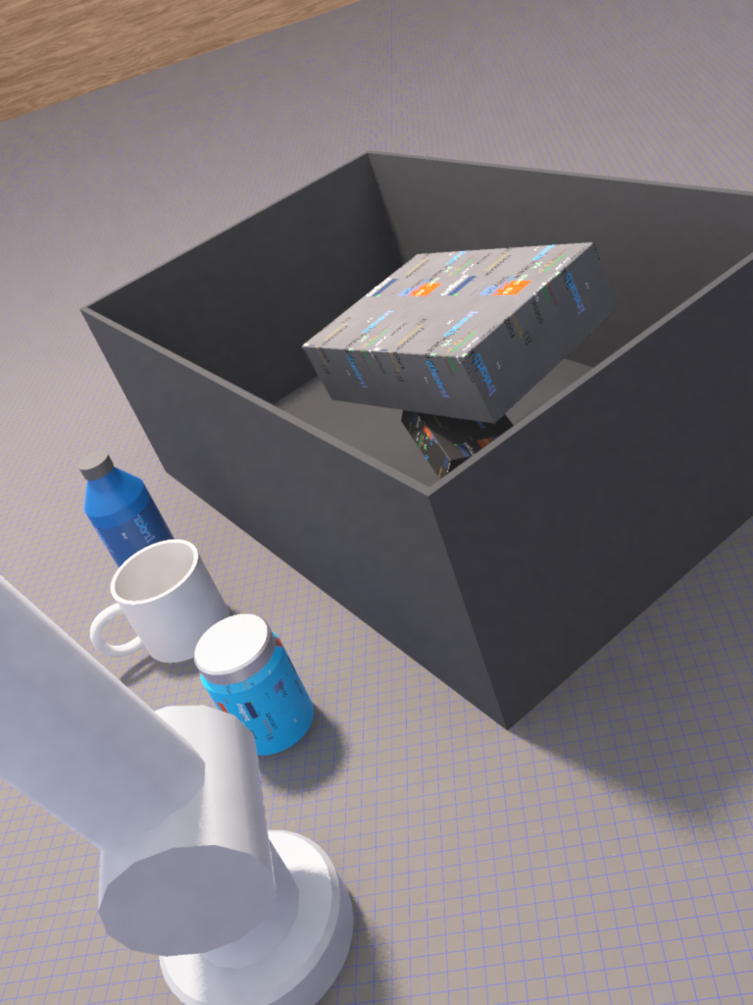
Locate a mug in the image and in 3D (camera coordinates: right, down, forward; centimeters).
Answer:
(169, 612), at (-17.9, 9.5, 82.8)

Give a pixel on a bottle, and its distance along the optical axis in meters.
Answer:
(121, 508), 0.900 meters

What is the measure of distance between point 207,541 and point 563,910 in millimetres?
552

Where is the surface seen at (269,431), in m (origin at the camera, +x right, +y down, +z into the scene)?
(-0.083, -0.055, 0.737)

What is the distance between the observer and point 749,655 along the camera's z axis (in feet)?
2.235

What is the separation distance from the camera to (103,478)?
0.898 metres

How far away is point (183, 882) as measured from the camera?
49.5cm

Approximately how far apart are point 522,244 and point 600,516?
0.442m

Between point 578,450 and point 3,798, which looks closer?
point 578,450

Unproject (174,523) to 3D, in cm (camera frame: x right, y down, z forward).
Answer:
(-22.1, 2.3, 104.5)

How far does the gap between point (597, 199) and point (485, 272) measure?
172 mm

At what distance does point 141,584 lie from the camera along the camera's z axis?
89.1 cm

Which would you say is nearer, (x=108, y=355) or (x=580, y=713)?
(x=580, y=713)

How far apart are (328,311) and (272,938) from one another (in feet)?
2.606

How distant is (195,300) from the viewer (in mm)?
1081

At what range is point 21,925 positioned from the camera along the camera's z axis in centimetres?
68.6

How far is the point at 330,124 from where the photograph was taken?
7.105 feet

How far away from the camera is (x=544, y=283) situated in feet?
2.359

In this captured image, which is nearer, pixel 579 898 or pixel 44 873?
pixel 579 898
